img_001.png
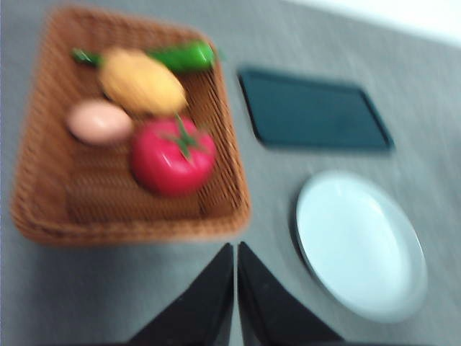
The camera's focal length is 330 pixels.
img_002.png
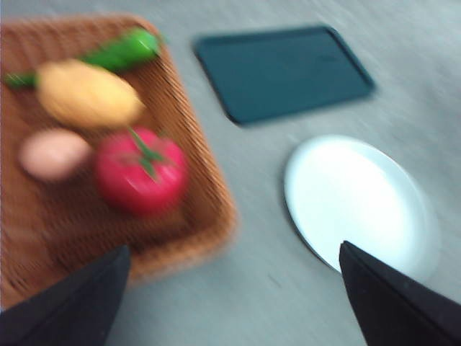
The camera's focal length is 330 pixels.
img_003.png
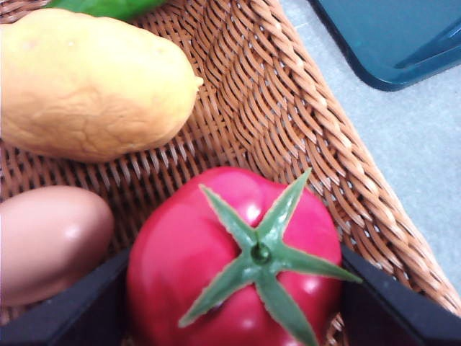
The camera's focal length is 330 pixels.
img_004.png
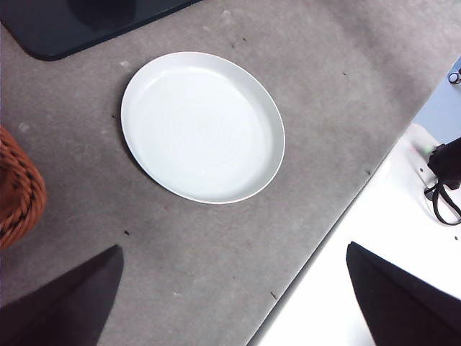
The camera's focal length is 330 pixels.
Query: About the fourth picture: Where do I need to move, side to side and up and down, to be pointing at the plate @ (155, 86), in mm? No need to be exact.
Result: left 91 mm; up 33 mm
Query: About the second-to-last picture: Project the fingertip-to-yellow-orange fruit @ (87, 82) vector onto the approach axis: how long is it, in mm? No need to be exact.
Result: approximately 28 mm
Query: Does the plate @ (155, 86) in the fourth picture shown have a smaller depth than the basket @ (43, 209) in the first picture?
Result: no
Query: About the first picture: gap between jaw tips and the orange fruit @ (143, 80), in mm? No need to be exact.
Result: approximately 276 mm
